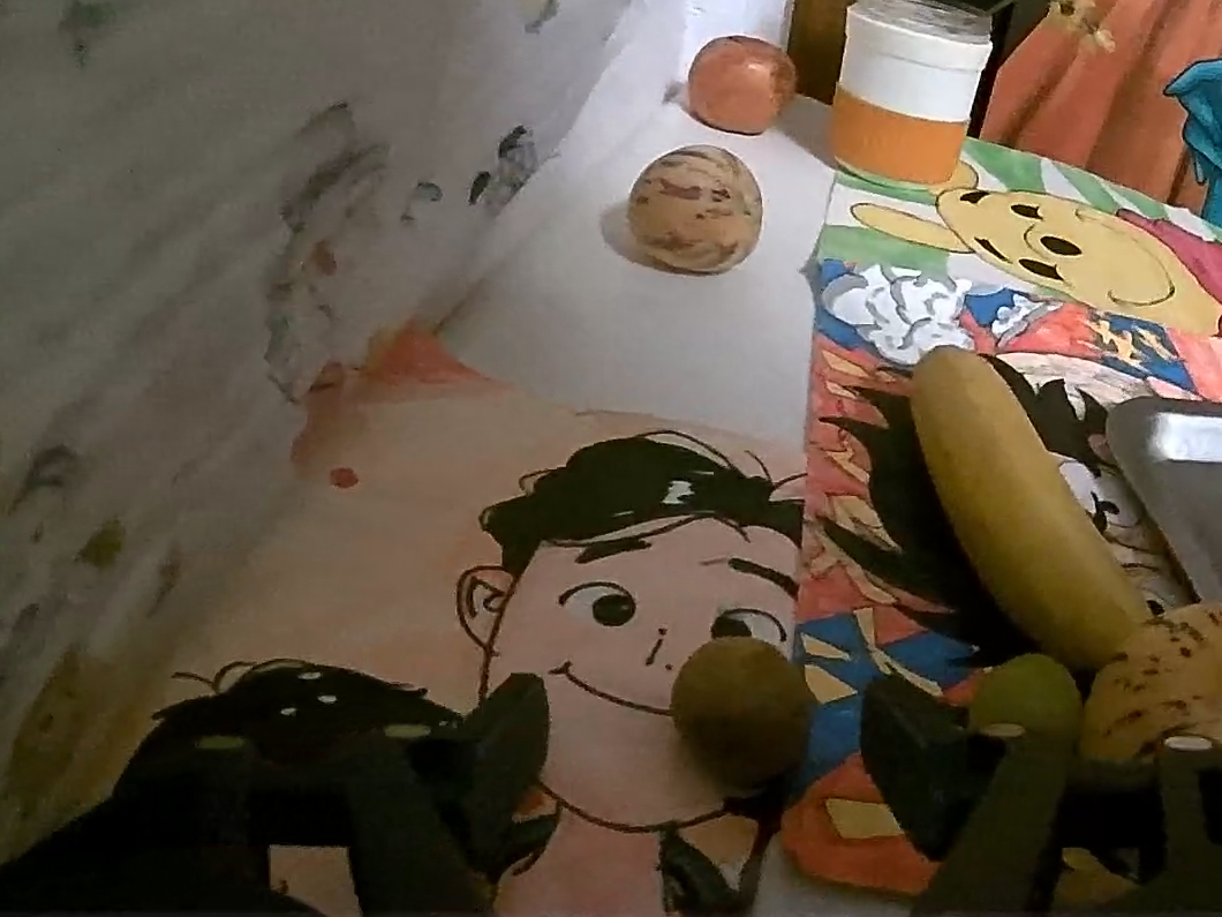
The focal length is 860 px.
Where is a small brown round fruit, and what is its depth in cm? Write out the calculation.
Position in the image: (738, 709)
Endpoints: (697, 758), (798, 664)
Size in pixels = sqrt((798 - 697)^2 + (758 - 664)^2) = 138 px
Real size ≈ 2.7 cm
Depth = focal length * real size / size in pixels = 860 * 2.7 / 138 = 16.8 cm
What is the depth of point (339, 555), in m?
0.187
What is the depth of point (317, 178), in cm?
14.2
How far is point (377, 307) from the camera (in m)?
0.194
